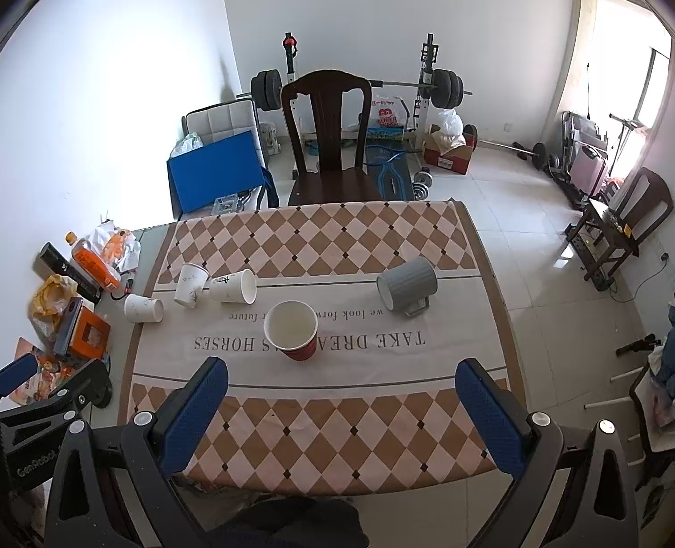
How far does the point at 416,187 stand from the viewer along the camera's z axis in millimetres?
1770

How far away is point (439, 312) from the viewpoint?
560 millimetres

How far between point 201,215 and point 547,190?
2.813m

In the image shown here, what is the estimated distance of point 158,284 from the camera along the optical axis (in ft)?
2.088

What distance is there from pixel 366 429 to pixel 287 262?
0.413m

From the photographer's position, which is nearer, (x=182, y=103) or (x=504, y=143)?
(x=182, y=103)

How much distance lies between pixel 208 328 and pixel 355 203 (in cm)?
51.0

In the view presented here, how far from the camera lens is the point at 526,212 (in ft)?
5.821

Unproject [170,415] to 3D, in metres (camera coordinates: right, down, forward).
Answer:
(-0.056, 0.047, 0.070)

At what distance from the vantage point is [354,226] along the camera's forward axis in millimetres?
709

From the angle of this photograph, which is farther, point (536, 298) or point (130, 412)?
point (536, 298)

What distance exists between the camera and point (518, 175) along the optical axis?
2.070m

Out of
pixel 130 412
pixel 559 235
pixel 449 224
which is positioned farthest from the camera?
pixel 559 235

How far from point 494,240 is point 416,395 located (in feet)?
5.019

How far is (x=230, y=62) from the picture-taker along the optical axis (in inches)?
63.29

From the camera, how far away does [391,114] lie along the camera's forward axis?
1785mm

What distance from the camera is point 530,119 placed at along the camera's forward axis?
1974 mm

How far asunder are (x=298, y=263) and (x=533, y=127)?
118.47 inches

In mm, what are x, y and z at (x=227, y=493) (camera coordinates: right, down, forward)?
(-339, 664, 581)

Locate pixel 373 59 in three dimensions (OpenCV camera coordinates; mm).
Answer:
(282, -1746, 1708)

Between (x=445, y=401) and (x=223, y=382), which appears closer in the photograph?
(x=223, y=382)

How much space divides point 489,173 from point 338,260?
213.8 centimetres

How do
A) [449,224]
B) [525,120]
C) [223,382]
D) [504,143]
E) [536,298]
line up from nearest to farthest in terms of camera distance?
1. [223,382]
2. [449,224]
3. [536,298]
4. [525,120]
5. [504,143]
